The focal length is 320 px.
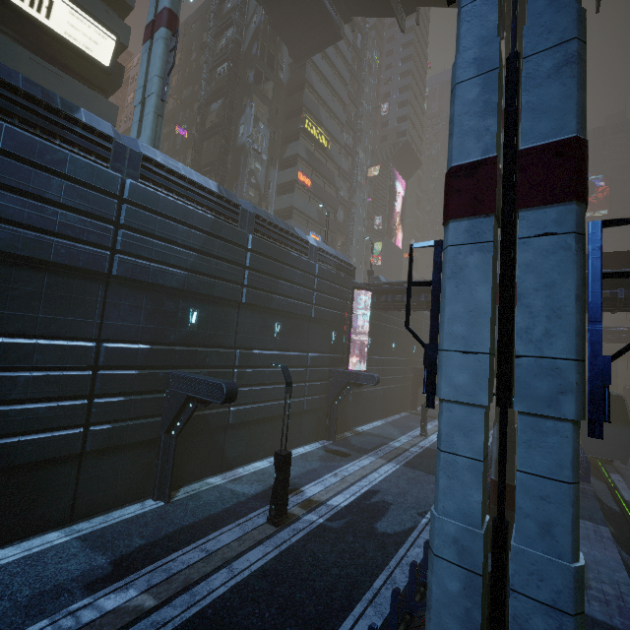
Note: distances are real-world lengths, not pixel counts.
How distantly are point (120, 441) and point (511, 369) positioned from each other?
12472mm

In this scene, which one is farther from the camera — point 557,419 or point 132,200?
point 132,200

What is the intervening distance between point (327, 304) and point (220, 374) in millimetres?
9696

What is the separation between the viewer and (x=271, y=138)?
35250 mm

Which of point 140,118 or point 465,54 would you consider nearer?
point 465,54

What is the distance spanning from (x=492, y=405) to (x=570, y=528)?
160 ft

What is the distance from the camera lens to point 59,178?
32.3 feet

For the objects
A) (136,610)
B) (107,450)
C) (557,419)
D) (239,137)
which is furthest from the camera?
(239,137)

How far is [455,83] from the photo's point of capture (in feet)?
21.2

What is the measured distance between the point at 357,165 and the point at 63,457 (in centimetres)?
4820

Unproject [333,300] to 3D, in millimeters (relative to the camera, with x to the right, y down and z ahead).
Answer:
(1313, -1029, 22719)

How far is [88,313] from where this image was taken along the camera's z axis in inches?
419

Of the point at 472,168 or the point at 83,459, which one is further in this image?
the point at 83,459

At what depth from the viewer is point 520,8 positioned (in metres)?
16.0

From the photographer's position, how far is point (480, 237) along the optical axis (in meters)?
5.78

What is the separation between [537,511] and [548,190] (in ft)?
16.8

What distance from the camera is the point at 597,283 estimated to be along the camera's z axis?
4.99 m

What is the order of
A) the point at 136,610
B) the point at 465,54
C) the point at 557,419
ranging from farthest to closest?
1. the point at 136,610
2. the point at 465,54
3. the point at 557,419

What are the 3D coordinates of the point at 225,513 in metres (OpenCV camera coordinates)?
(-3.32, 7.39, 11.73)

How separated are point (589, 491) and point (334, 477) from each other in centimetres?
1377

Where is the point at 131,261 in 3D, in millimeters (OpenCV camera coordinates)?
(-6730, -1967, 11547)

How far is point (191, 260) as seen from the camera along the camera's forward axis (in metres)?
13.5

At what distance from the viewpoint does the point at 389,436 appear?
2434 cm
